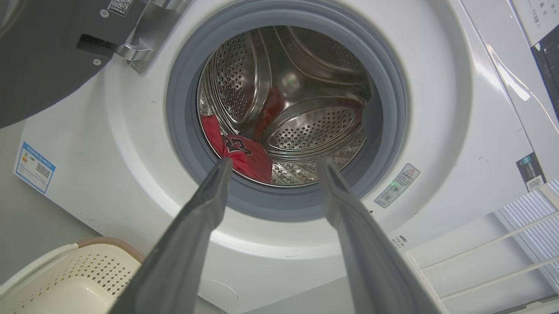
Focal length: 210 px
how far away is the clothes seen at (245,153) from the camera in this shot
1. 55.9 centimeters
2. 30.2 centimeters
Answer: 1.
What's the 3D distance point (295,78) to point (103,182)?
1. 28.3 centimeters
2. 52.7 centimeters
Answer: 2.
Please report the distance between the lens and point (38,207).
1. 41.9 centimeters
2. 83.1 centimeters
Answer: 1.
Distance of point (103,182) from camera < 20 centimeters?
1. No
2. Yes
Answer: 1.
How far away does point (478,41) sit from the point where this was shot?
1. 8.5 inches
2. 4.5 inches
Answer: 1.
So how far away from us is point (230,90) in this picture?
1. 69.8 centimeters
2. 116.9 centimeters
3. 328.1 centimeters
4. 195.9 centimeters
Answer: 1.
